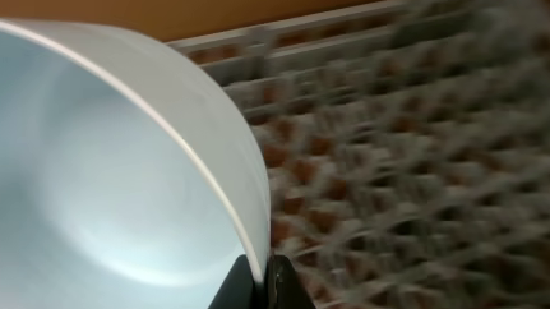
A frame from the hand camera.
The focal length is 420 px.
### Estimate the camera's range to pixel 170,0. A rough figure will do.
42 cm.

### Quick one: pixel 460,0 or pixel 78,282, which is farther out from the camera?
Pixel 460,0.

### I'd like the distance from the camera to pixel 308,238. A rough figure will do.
43 cm.

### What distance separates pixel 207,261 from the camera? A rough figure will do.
15 cm.

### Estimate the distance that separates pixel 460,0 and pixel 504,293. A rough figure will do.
33 cm.

